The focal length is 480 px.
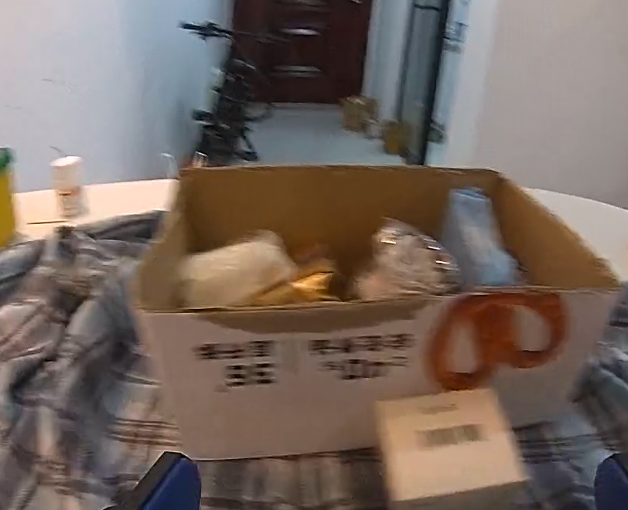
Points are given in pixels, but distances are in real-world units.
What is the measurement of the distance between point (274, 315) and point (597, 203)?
21.86 inches

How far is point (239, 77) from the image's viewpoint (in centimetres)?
233.3

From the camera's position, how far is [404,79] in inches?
117.09

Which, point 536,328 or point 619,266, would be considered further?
point 619,266

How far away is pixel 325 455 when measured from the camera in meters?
0.21

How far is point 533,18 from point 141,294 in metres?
1.63

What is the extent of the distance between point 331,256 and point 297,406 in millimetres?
128

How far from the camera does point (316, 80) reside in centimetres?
401.4

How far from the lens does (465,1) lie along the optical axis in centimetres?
222.6

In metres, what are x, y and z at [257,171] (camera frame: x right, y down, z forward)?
(-0.034, -0.049, 0.277)

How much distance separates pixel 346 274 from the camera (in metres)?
0.31

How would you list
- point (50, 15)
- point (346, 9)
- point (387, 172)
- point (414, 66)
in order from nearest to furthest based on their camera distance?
point (387, 172)
point (50, 15)
point (414, 66)
point (346, 9)

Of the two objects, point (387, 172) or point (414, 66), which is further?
point (414, 66)

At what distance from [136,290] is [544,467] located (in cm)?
21.2

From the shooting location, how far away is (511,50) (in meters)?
1.41

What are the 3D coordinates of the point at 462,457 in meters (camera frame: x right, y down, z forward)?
(0.055, 0.077, 0.163)

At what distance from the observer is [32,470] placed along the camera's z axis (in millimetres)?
193

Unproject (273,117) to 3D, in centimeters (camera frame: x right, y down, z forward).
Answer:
(-35.3, -112.1, 376.0)

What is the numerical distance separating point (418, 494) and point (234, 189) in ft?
0.65

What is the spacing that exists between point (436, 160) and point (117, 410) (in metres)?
2.66

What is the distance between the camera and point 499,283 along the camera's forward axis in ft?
0.74

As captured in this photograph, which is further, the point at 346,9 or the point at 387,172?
the point at 346,9

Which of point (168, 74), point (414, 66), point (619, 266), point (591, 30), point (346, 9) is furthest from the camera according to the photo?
point (346, 9)
